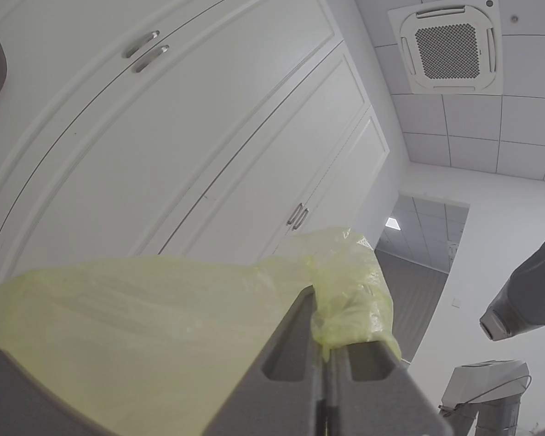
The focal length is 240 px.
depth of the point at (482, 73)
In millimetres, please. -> 1203 mm
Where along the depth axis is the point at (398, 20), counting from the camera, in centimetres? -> 133.9 cm
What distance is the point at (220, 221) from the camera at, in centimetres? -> 80.7 cm
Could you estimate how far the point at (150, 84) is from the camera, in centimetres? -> 54.1 cm
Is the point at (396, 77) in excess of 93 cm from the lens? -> Yes
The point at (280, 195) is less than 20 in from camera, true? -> No
